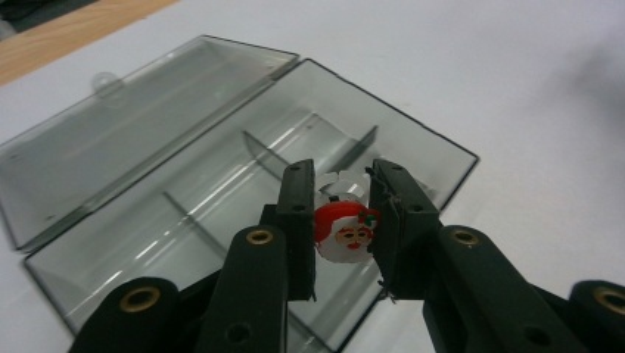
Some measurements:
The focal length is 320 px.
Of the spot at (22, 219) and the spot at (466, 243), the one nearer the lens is the spot at (466, 243).
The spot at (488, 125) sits 24.2cm from the camera.
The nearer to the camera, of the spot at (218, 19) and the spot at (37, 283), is the spot at (37, 283).
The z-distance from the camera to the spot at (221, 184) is 20.5cm.
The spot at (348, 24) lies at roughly 30.7cm from the camera.
